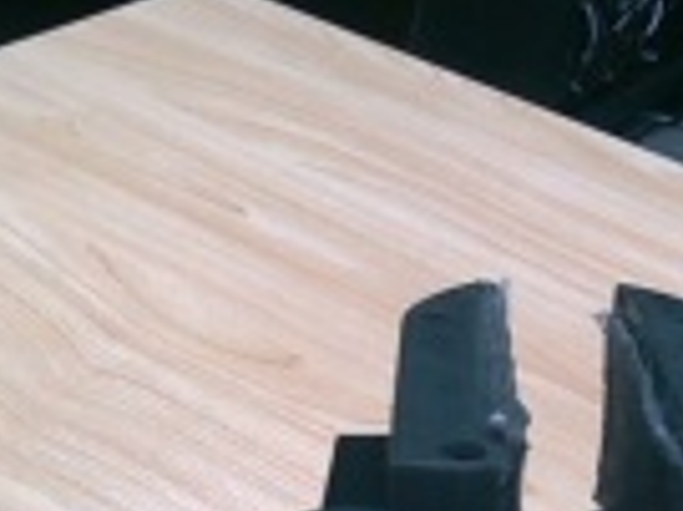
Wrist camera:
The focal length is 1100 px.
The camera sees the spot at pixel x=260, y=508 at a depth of 0.318 metres.
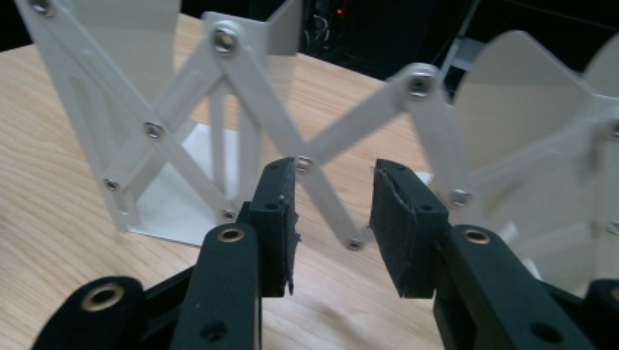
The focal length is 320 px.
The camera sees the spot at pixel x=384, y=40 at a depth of 1.601 metres.
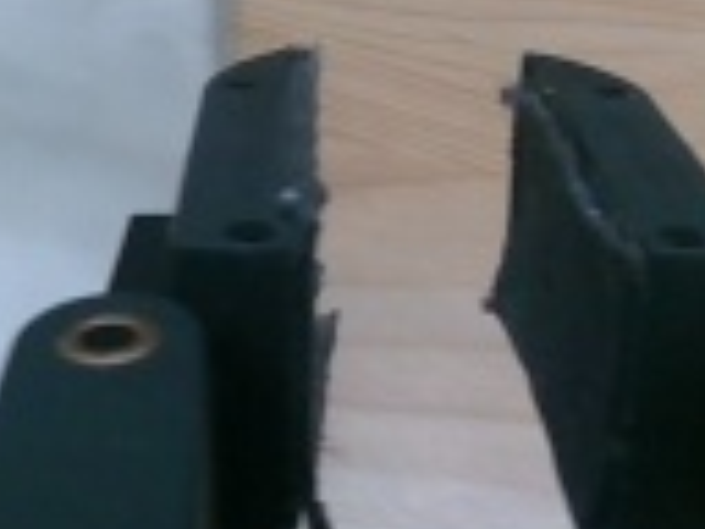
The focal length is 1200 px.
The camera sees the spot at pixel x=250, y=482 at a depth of 0.079 metres.
